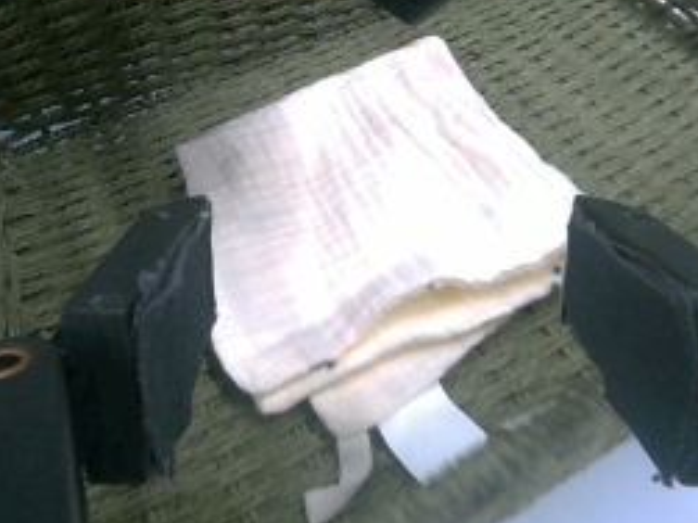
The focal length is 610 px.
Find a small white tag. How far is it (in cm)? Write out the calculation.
Position in the image: (432, 435)
Opposite edges: (396, 457), (463, 412)
Size in pixels = √((463 − 396)² + (457 − 412)²) = 81 px
Actual size ≈ 2.9 cm
Depth = focal length × actual size / size in pixels = 610 × 2.9 / 81 = 21.8 cm
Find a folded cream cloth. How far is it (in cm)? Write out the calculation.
Position in the image: (376, 215)
Opposite edges: (214, 341), (493, 115)
Size in pixels = √((493 − 214)² + (341 − 115)²) = 359 px
Actual size ≈ 14.5 cm
Depth = focal length × actual size / size in pixels = 610 × 14.5 / 359 = 24.6 cm
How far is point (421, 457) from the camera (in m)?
0.203
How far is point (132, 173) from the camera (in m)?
0.297
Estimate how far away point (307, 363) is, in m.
0.208
